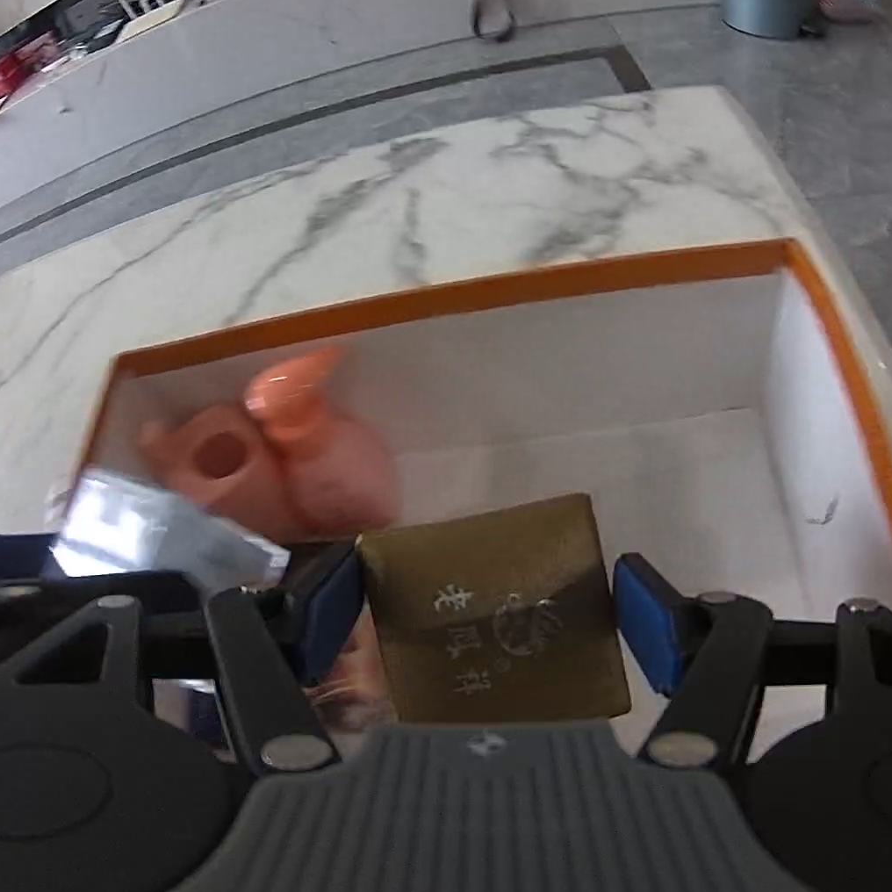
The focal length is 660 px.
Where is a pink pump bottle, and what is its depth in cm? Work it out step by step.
Pixel: (338, 471)
Edge pixels: (283, 468), (367, 428)
Apparent size = √((367 - 283)² + (468 - 428)²) = 93 px
True size ≈ 4.2 cm
Distance = focal length · true size / apparent size = 660 · 4.2 / 93 = 29.8 cm
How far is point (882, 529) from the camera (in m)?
0.17
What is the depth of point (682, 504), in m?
0.29
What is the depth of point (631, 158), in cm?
44.4
